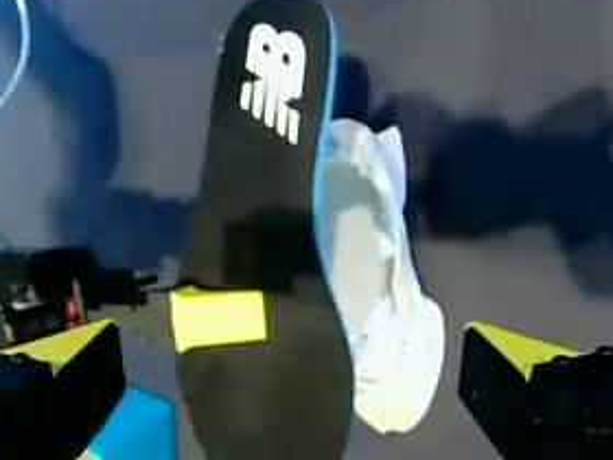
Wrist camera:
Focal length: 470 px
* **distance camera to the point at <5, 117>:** 57.0 centimetres.
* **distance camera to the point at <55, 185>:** 54.8 centimetres.
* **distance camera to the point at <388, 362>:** 34.8 centimetres.
